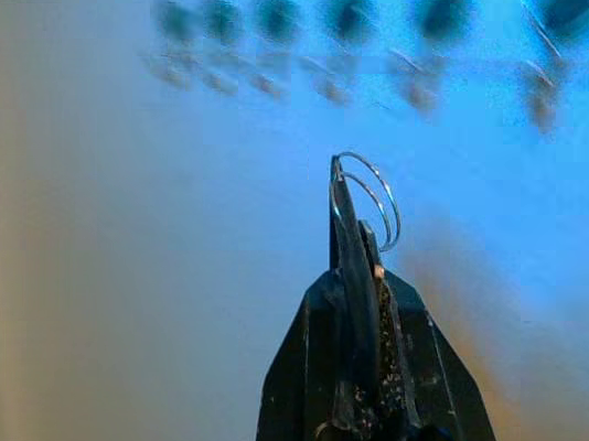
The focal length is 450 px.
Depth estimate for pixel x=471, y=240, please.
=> Approx. 20.3 centimeters
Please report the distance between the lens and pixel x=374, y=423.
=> Approx. 6.8 centimeters
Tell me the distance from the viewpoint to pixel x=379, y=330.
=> Approx. 7.6 centimeters
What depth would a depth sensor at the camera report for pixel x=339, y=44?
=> Approx. 23.6 centimeters
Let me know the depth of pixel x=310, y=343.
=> Approx. 7.7 centimeters
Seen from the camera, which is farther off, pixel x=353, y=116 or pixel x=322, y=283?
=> Pixel x=353, y=116
